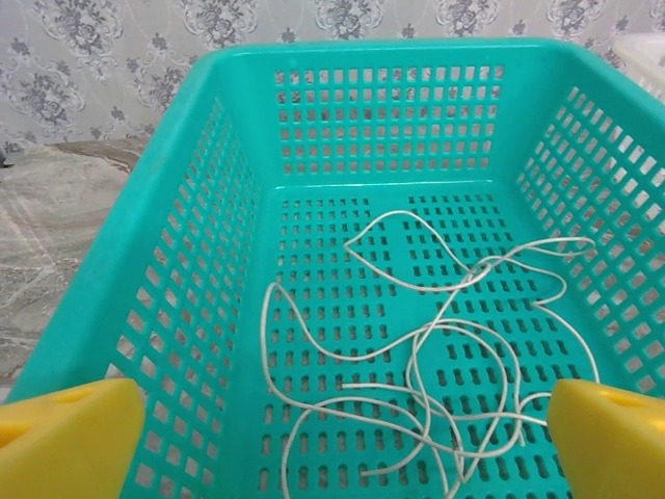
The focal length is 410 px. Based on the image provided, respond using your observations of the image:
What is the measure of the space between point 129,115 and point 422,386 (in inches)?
14.90

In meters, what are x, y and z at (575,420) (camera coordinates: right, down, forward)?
(0.049, 0.035, 0.084)

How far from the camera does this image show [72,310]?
120 millimetres

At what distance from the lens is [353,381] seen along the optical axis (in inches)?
8.51

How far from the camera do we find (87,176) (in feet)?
1.150

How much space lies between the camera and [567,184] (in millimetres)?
262

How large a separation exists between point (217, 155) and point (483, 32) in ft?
1.031

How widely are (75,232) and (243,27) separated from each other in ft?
0.745

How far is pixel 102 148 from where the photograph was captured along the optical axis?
1.257 feet

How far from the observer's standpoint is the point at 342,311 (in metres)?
0.245

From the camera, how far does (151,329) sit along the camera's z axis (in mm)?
148

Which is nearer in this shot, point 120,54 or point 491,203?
point 491,203

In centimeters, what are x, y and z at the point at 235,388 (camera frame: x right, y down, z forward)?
(-5.1, 6.9, 20.3)

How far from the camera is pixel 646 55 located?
31.1 cm

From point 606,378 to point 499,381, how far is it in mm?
56

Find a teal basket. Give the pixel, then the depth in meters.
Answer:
(223,239), 0.231 meters

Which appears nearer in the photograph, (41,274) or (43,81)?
(41,274)

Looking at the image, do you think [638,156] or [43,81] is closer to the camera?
[638,156]
